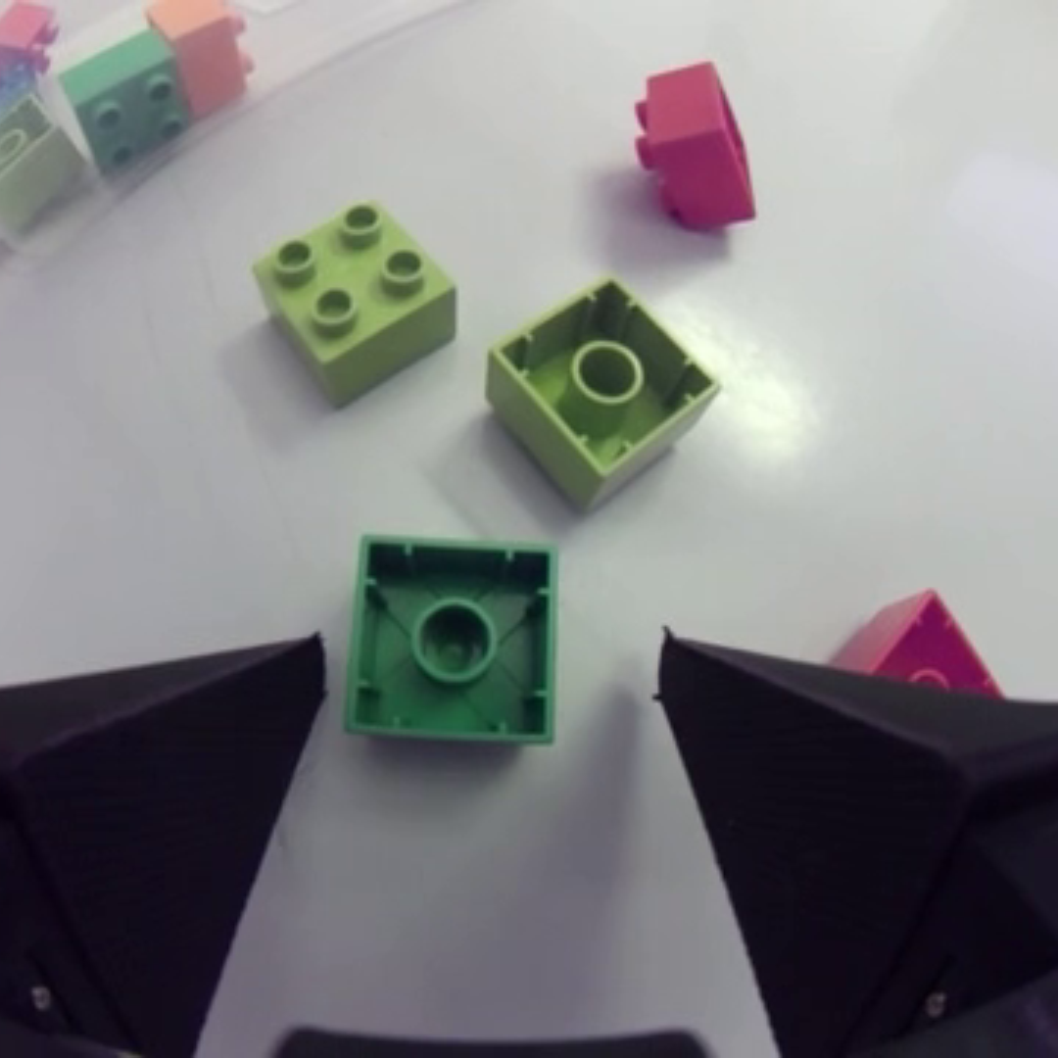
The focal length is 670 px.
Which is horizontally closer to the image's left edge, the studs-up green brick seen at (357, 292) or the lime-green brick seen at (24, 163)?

the lime-green brick

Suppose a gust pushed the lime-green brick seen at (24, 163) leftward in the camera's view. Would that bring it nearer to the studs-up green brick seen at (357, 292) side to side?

no

